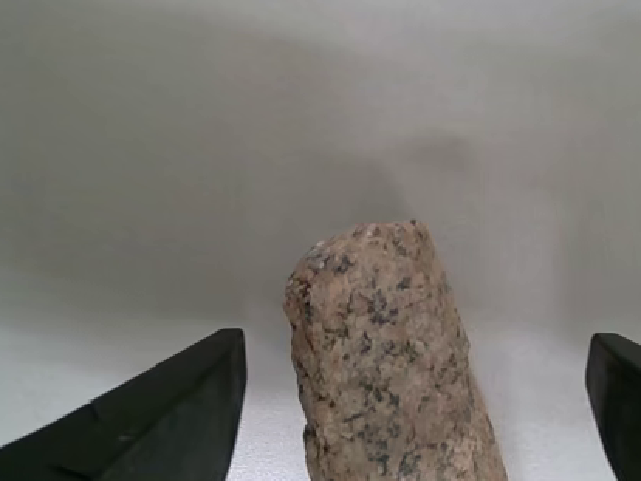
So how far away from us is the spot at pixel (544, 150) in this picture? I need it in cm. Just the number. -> 11.6
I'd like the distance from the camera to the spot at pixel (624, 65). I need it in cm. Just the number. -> 11.3
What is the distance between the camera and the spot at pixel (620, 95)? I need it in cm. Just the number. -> 11.4
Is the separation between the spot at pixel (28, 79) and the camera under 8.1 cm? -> no
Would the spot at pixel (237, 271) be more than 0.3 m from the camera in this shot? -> no
